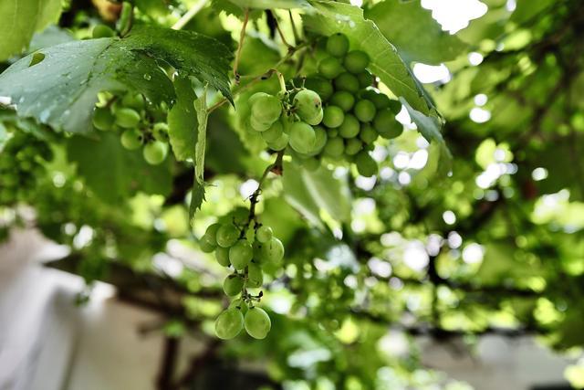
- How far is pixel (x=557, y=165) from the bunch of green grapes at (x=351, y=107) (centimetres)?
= 45.0
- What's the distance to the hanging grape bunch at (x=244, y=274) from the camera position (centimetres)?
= 50.1
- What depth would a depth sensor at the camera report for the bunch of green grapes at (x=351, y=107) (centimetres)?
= 52.5
